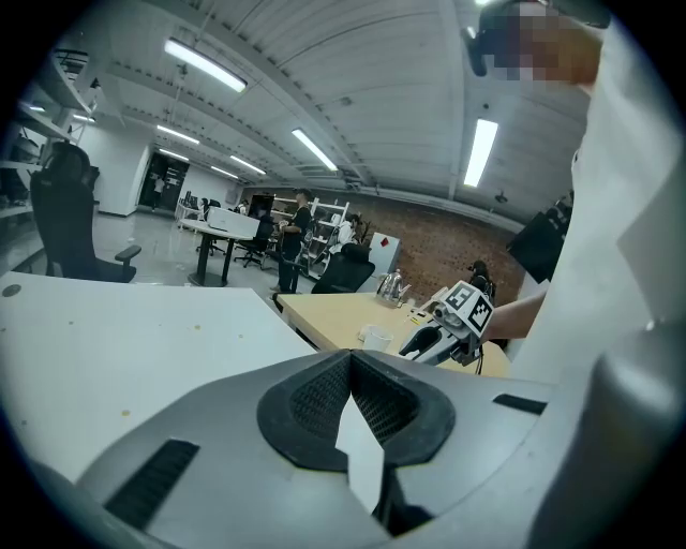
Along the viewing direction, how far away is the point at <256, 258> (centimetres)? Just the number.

348.9

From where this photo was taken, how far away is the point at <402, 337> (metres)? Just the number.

0.575

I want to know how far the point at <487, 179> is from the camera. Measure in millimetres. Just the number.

1951

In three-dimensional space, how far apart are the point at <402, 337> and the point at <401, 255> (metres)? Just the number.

3.070

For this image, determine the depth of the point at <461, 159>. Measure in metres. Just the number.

1.829

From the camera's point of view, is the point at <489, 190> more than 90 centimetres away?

yes

